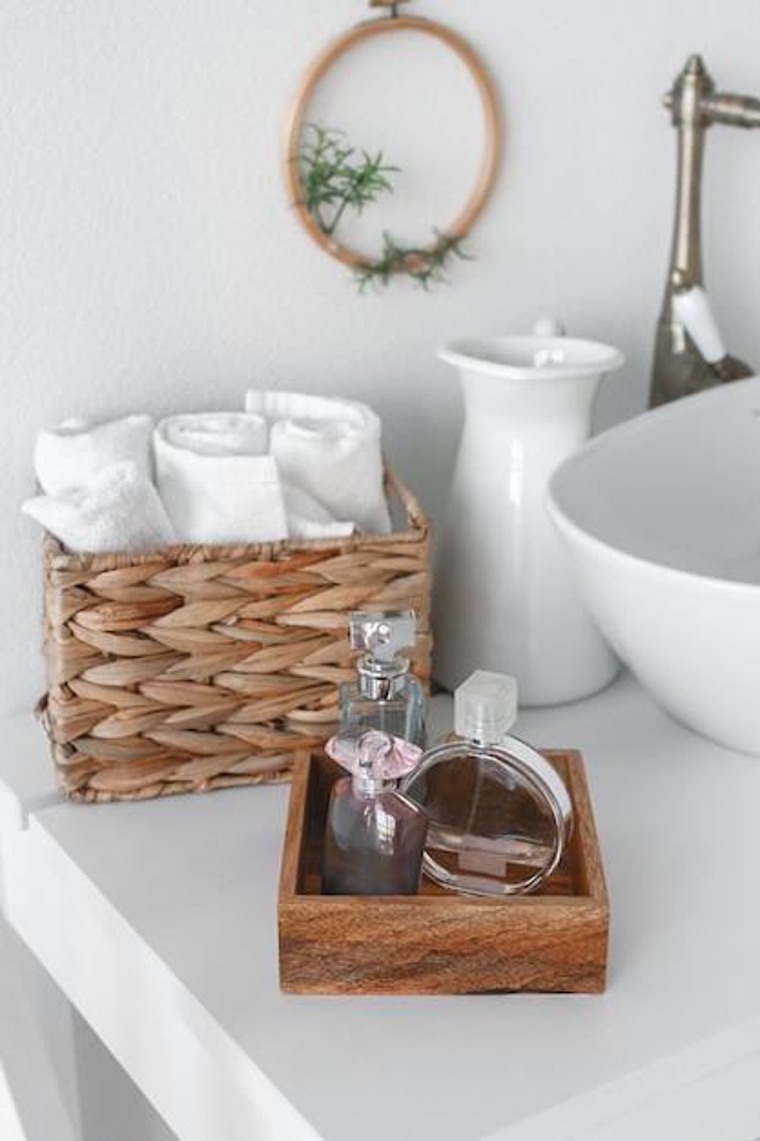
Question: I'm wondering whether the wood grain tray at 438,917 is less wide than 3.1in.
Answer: No.

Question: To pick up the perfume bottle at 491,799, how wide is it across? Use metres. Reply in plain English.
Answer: Side to side, the width of the perfume bottle at 491,799 is about 0.076m.

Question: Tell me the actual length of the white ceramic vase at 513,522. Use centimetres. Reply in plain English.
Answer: The true length of the white ceramic vase at 513,522, not its pixel size, is 21.3cm.

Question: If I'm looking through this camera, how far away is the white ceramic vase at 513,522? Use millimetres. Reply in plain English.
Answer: In this image, the depth of the white ceramic vase at 513,522 is roughly 1238mm.

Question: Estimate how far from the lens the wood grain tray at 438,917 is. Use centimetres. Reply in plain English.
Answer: The z-distance from the camera to the wood grain tray at 438,917 is 97.3cm.

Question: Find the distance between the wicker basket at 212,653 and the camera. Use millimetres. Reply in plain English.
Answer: Along the camera's viewing axis, the wicker basket at 212,653 is 1122mm out.

